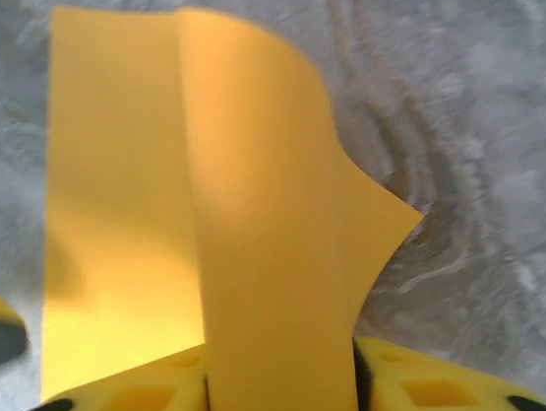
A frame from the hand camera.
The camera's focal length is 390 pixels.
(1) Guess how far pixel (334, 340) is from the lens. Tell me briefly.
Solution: 7.4 cm, roughly.
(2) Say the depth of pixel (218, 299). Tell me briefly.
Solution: It's roughly 7.2 cm from the lens.
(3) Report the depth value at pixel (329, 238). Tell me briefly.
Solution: Roughly 7.6 cm from the viewpoint.
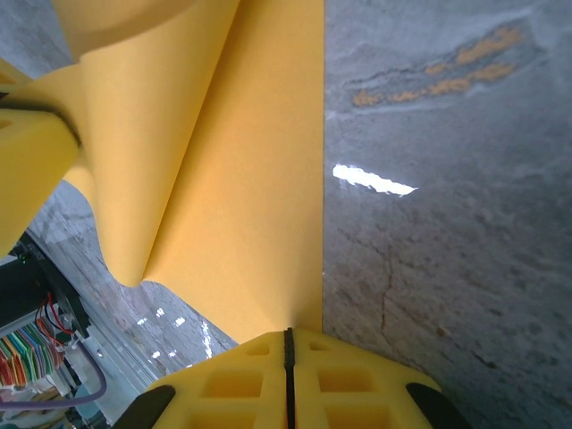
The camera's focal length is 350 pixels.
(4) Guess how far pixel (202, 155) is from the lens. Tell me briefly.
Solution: 8.8 cm, roughly.
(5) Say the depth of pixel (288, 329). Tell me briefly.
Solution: It's roughly 8.9 cm from the lens.
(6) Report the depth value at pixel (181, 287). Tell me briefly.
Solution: Roughly 13.7 cm from the viewpoint.
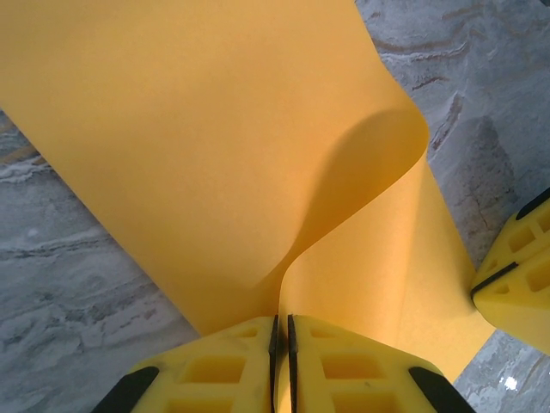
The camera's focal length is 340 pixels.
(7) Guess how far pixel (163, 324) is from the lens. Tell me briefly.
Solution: 8.7 cm, roughly.
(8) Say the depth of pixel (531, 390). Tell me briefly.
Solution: It's roughly 16.2 cm from the lens.
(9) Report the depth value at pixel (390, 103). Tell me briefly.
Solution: Roughly 11.0 cm from the viewpoint.
